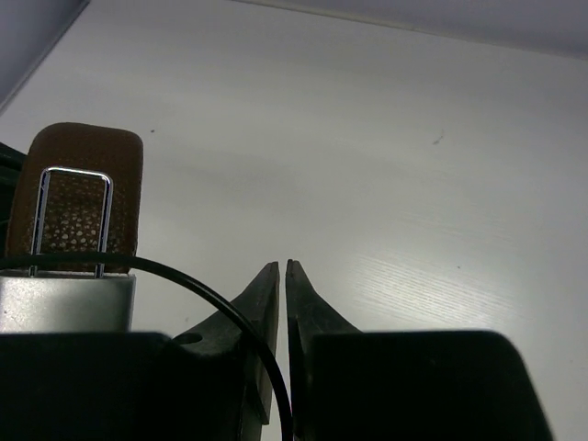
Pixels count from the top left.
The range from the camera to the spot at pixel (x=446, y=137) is 47.2 centimeters.
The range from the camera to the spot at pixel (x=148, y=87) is 56.1 centimeters.
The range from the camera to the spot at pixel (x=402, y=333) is 3.4 centimeters.
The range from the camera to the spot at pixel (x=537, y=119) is 46.9 centimeters.
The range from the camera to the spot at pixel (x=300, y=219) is 44.8 centimeters.
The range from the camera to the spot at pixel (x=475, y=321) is 38.1 centimeters.
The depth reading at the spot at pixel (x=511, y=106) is 48.1 centimeters.
